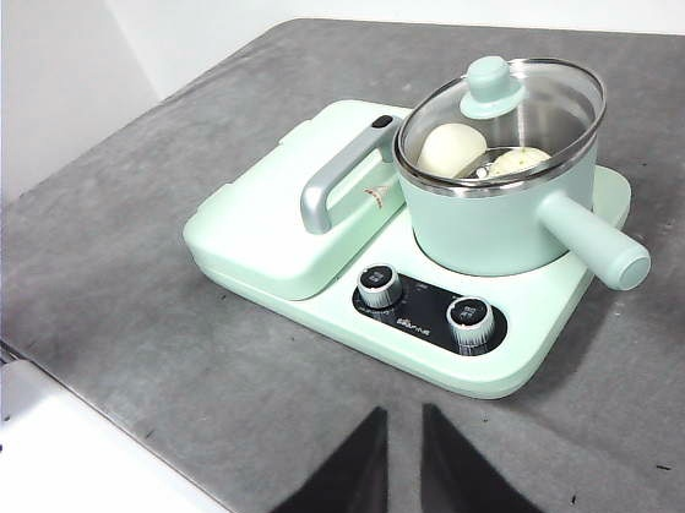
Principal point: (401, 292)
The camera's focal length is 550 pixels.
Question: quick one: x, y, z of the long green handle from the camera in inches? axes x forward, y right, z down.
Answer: (13.8, 4.8, -1.3)

